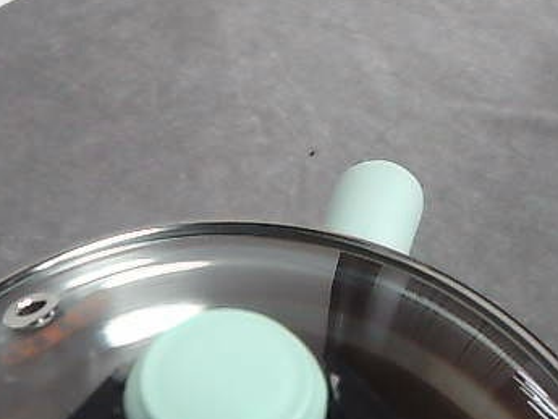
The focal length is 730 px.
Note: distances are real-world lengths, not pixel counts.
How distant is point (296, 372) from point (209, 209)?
0.319 metres

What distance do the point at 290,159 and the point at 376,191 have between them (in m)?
0.212

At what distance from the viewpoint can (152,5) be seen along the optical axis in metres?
0.597

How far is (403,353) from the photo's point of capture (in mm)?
170

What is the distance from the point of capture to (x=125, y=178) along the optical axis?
1.434 feet

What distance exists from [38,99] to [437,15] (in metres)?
0.332

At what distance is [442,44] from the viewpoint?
584 mm

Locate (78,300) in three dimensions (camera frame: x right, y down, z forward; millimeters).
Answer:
(-47, 21, 170)

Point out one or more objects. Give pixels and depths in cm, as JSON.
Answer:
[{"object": "mint knob", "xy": [224, 405], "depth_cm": 10.4}, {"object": "side handle", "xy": [376, 206], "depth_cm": 24.9}]

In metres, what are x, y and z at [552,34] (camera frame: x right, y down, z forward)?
(0.218, -0.140, 0.608)

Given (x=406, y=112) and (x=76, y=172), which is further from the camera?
(x=406, y=112)

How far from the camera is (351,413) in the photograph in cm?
10.1

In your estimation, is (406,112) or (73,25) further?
(73,25)

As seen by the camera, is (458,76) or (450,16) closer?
(458,76)

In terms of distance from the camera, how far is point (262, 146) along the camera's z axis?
47.2 cm

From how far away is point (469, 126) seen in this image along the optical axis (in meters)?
0.504

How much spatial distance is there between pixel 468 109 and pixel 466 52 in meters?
0.077

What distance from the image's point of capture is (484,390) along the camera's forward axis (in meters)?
0.162
